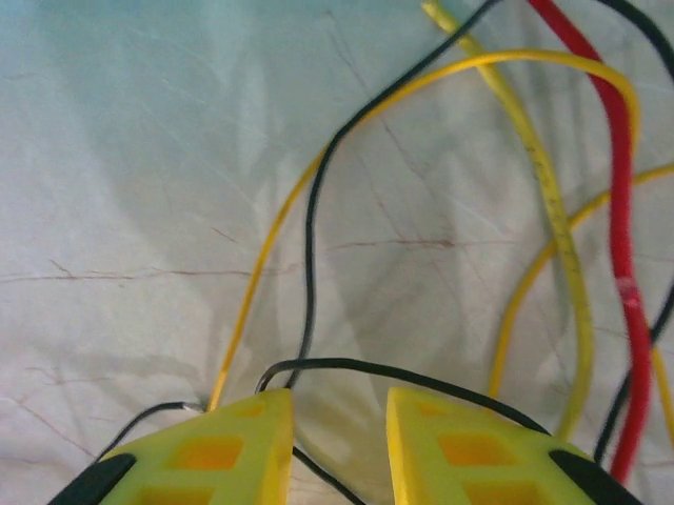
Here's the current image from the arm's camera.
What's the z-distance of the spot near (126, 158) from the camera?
About 10.3 cm.
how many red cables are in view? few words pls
Just one.
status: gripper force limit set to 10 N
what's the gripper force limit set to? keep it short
10 N
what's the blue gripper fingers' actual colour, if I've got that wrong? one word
Yellow
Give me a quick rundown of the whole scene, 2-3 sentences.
Several cables in different colours lie loosely across a pale, veined surface that looks like marble. Some of them cross over each other. Two gripper fingers with dark outer parts reach in from the bottom edge.
